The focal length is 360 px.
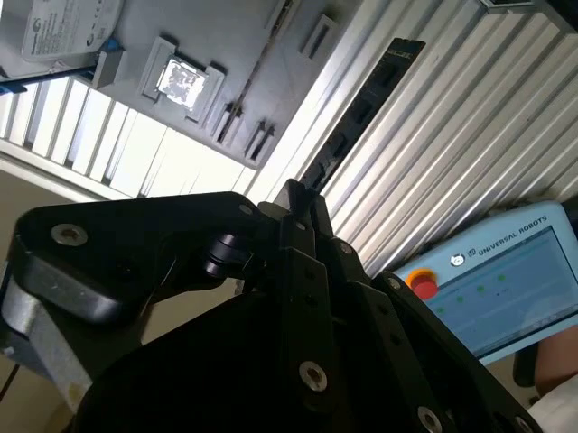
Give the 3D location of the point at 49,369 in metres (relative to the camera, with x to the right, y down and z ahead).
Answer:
(-0.045, 0.029, 0.067)

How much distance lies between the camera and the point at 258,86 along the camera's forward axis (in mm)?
335

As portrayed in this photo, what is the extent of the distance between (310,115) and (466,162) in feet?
0.592

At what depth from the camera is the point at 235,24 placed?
1.014 ft

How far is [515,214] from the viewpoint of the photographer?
1.282 ft

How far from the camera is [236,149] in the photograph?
0.363m

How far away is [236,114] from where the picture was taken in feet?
1.089

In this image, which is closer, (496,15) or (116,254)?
(116,254)

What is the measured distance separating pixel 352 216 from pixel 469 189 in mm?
136

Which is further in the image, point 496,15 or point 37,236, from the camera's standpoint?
point 496,15

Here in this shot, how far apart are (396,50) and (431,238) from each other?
0.335 m

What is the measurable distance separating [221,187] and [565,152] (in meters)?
0.380

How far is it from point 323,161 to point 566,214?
1.356ft

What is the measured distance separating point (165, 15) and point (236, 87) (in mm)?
82

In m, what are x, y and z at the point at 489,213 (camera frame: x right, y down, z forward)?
(0.234, -0.003, 0.414)

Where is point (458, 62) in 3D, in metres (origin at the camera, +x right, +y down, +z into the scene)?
(0.162, -0.147, 0.338)

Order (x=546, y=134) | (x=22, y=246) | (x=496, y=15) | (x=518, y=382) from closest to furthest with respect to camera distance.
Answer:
(x=22, y=246) < (x=496, y=15) < (x=546, y=134) < (x=518, y=382)

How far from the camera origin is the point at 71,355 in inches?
2.40

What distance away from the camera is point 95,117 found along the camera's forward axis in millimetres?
350

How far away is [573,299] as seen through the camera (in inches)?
17.87

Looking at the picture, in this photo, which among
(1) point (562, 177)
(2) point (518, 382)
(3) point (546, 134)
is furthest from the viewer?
(2) point (518, 382)

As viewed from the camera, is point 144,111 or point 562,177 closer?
point 144,111

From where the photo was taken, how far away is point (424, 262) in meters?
0.415
